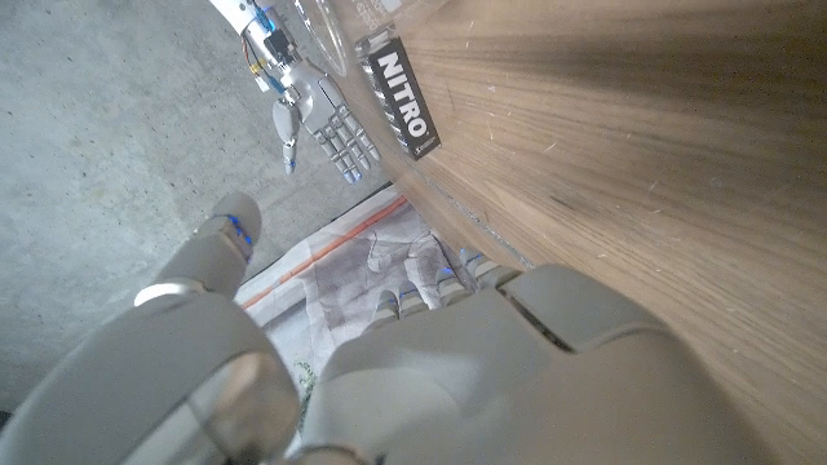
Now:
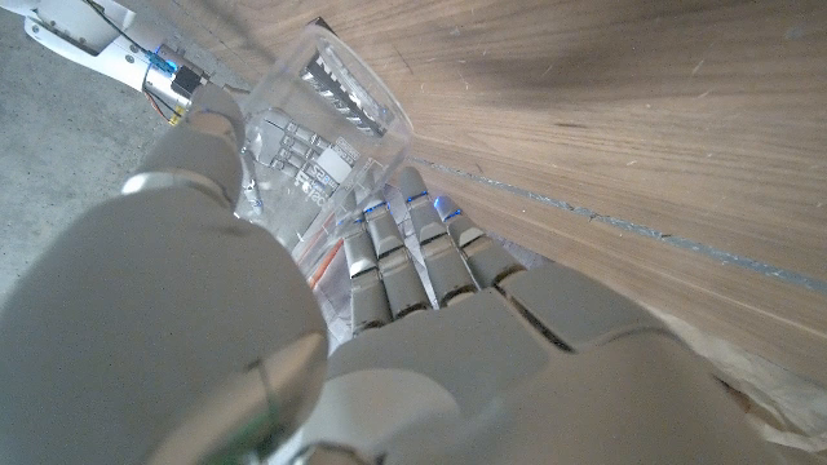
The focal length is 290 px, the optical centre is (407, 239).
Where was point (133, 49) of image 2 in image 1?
[249, 2]
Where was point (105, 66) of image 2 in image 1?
[222, 6]
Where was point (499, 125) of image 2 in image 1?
[509, 182]
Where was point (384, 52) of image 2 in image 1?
[438, 83]
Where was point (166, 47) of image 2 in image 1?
[273, 10]
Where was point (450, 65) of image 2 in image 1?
[483, 114]
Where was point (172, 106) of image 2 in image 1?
[258, 57]
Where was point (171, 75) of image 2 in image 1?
[267, 32]
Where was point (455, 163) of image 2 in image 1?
[469, 205]
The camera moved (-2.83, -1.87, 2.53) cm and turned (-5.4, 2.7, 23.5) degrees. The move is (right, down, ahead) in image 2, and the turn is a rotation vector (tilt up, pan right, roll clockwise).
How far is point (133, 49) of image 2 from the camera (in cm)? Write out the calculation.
Match in image 1: (249, 2)
Lens distortion: small, but non-square pixels can throw off triangulation
Depth ≈ 33.7 cm
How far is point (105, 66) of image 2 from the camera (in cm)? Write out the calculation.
Match in image 1: (222, 6)
Lens distortion: small, but non-square pixels can throw off triangulation
Depth ≈ 33.9 cm
